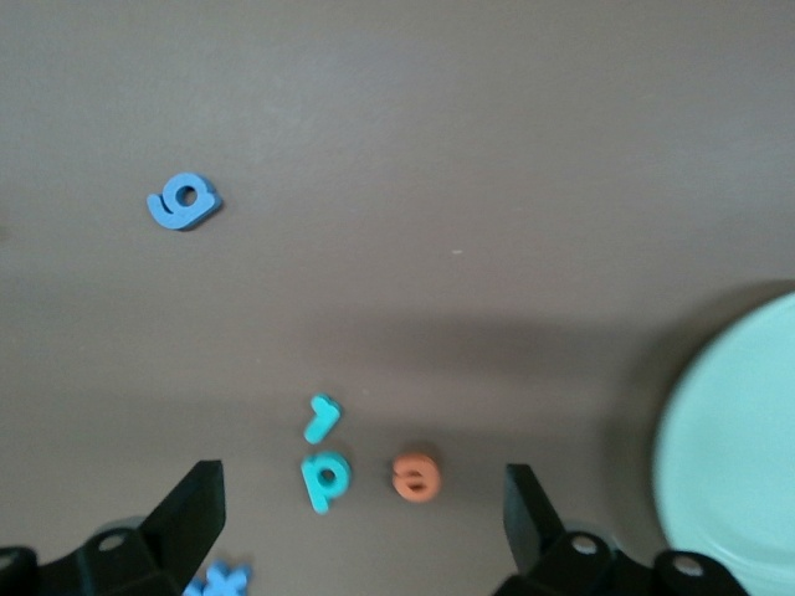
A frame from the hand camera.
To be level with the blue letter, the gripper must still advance 0.102 m.
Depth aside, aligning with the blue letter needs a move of 0.103 m to the left and 0.101 m up.
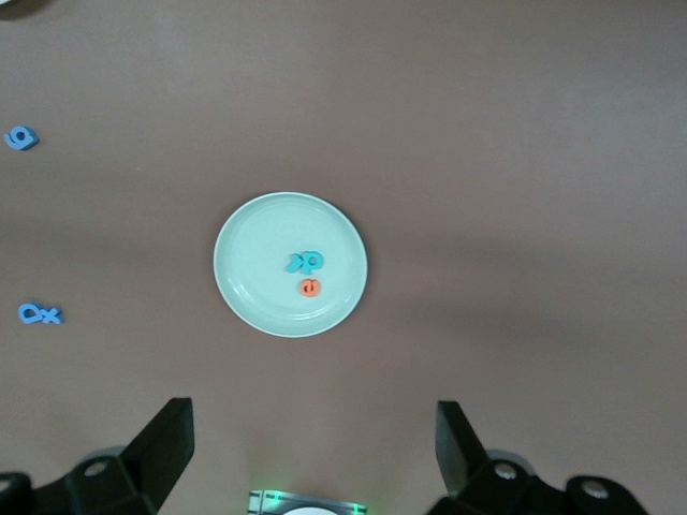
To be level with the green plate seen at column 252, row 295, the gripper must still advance 0.405 m.
